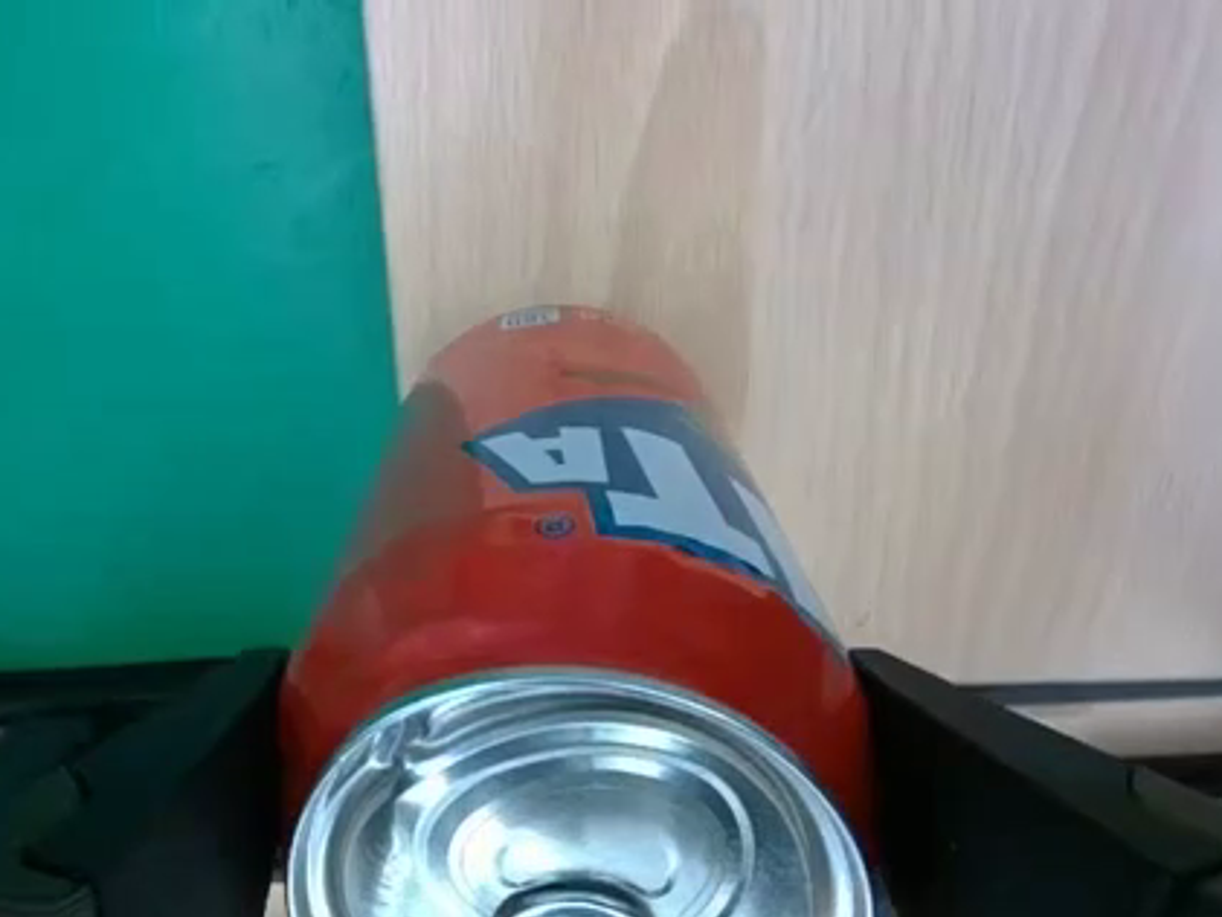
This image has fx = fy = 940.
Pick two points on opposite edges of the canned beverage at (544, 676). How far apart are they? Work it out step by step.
Actual size ~ 5.4 cm
Endpoints: (288, 676), (851, 676)
Size in the image = 851 - 288 = 563 px
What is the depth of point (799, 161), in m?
0.163
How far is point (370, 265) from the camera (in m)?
0.214
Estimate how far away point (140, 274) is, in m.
0.216
